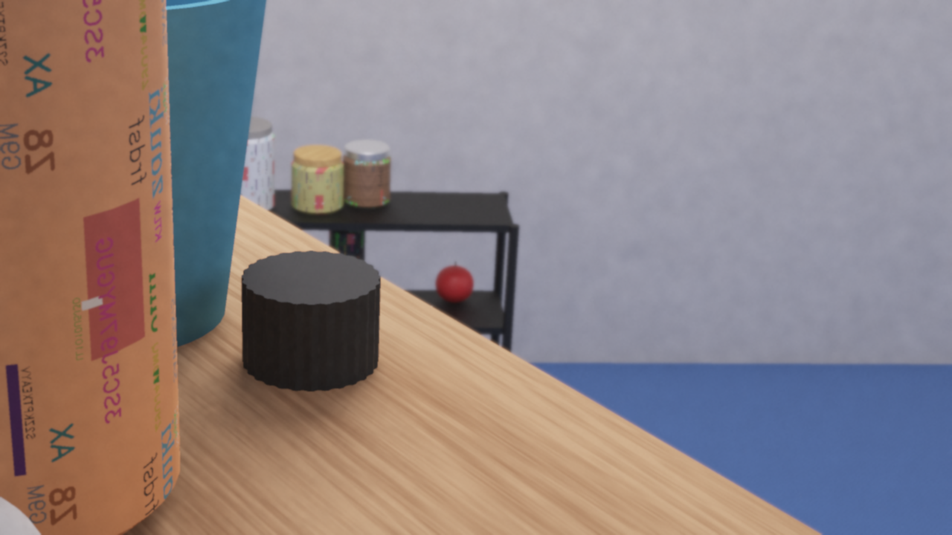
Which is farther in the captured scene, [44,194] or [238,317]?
[238,317]

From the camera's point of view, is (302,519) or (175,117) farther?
(175,117)

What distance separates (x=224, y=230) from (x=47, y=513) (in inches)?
4.95

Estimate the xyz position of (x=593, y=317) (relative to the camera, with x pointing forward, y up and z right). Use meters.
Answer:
(3.595, -0.123, 0.288)

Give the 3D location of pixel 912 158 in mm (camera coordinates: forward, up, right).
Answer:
(3509, 260, 1040)

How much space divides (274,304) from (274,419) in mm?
30

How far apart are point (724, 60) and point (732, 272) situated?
0.532 m

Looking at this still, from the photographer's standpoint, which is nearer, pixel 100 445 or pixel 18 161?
pixel 18 161

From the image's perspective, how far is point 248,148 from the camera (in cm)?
232.5

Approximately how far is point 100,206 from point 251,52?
0.383ft

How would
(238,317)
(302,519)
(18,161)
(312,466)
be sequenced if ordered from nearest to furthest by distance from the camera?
(18,161)
(302,519)
(312,466)
(238,317)

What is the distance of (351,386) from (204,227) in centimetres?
5.9

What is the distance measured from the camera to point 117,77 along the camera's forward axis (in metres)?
0.277

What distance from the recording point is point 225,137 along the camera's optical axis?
0.389 meters

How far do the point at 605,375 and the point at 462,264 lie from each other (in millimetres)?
446

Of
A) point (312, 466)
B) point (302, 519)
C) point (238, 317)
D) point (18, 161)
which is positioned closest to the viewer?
point (18, 161)

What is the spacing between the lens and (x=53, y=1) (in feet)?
0.856

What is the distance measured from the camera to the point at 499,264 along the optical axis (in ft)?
8.455

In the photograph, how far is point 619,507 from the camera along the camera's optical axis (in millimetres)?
340

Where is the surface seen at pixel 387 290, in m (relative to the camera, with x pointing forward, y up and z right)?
(0.450, -0.007, -0.027)

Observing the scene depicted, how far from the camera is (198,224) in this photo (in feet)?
1.288

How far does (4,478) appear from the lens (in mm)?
290

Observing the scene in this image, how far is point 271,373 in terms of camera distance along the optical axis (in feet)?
1.269
